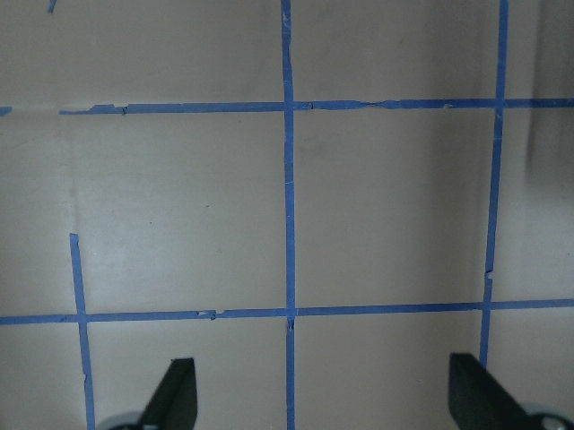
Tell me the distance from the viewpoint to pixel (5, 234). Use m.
0.471 m.
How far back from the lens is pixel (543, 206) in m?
0.491 m.
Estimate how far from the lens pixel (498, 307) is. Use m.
0.510 m.
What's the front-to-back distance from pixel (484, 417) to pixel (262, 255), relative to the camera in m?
0.369 m.
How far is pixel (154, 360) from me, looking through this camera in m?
0.503 m.
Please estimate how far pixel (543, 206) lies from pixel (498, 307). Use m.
0.134 m.
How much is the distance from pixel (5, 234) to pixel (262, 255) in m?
0.294 m.
